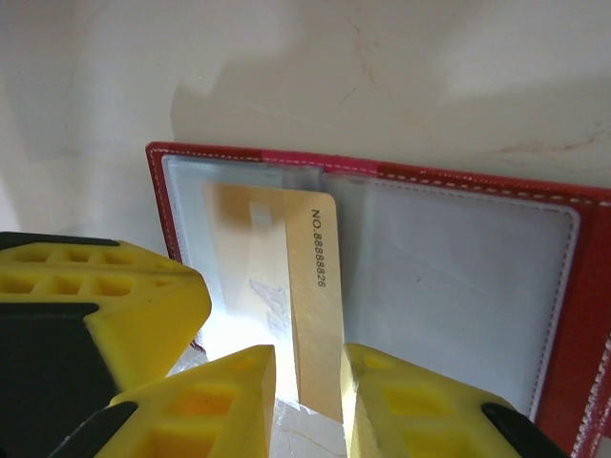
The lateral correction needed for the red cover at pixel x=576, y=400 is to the right.
